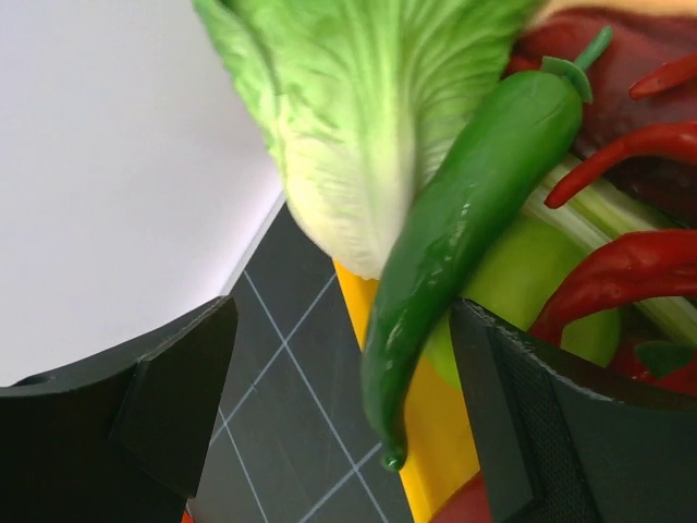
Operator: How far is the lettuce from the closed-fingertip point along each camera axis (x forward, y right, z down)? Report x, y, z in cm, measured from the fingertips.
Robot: (-0.7, 0.6, -6.5)
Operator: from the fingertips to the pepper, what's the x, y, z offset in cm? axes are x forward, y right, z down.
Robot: (-2.3, 3.8, -3.1)
